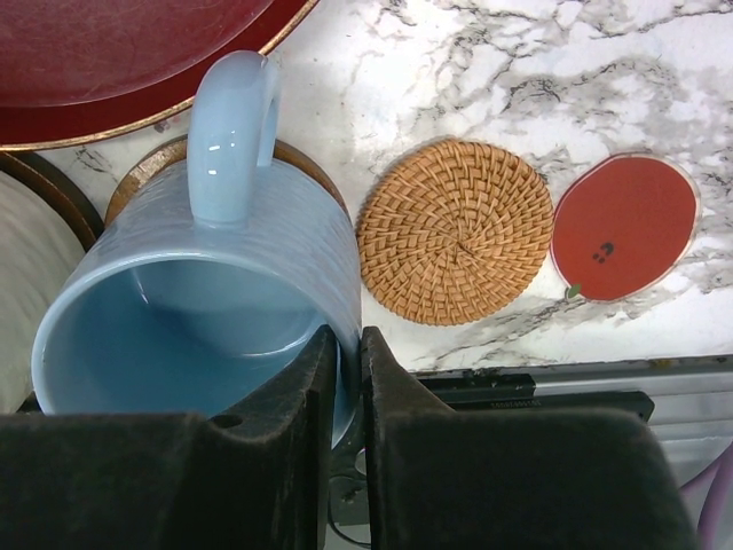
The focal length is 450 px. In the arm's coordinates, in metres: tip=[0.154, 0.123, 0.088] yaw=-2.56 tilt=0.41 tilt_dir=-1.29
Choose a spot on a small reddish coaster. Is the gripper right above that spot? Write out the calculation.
Small reddish coaster: at (627, 217)
Where the gripper would land: (352, 336)
Offset right in the picture ≈ 0.152 m
Offset up in the picture ≈ 0.004 m
Picture right, in the arm's axes = (cos(yaw), sin(yaw)) = (cos(-2.56), sin(-2.56)) = (-0.836, -0.549)
Picture up, in the arm's axes = (-sin(yaw), cos(yaw)) = (0.549, -0.836)
Move = offset right × picture right + offset up × picture up = 0.152 × (-0.836, -0.549) + 0.004 × (0.549, -0.836) = (-0.125, -0.087) m
New position = tip + move = (0.154, 0.123) + (-0.125, -0.087) = (0.029, 0.036) m
Distance to move = √((-0.125)² + (-0.087)²) = 0.152 m
Lined up (within 0.02 m)? 0.152 ≥ 0.02, so no
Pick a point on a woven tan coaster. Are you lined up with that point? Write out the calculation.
Woven tan coaster: at (454, 234)
Where the gripper would land: (352, 336)
Offset right in the picture ≈ 0.056 m
Offset up in the picture ≈ 0.004 m
Picture right, in the arm's axes = (cos(yaw), sin(yaw)) = (cos(-2.56), sin(-2.56)) = (-0.836, -0.549)
Picture up, in the arm's axes = (-sin(yaw), cos(yaw)) = (0.549, -0.836)
Move = offset right × picture right + offset up × picture up = 0.056 × (-0.836, -0.549) + 0.004 × (0.549, -0.836) = (-0.045, -0.034) m
New position = tip + move = (0.154, 0.123) + (-0.045, -0.034) = (0.109, 0.089) m
Distance to move = √((-0.045)² + (-0.034)²) = 0.056 m
Lined up (within 0.02 m)? 0.056 ≥ 0.02, so no
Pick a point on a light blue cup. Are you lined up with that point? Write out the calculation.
Light blue cup: at (227, 260)
Where the gripper would land: (352, 336)
Offset right in the picture ≈ -0.030 m
Offset up in the picture ≈ 0.039 m
Picture right, in the arm's axes = (cos(yaw), sin(yaw)) = (cos(-2.56), sin(-2.56)) = (-0.836, -0.549)
Picture up, in the arm's axes = (-sin(yaw), cos(yaw)) = (0.549, -0.836)
Move = offset right × picture right + offset up × picture up = -0.030 × (-0.836, -0.549) + 0.039 × (0.549, -0.836) = (0.046, -0.016) m
New position = tip + move = (0.154, 0.123) + (0.046, -0.016) = (0.200, 0.107) m
Distance to move = √(0.046² + (-0.016)²) = 0.049 m
Lined up (within 0.02 m)? 0.049 ≥ 0.02, so no
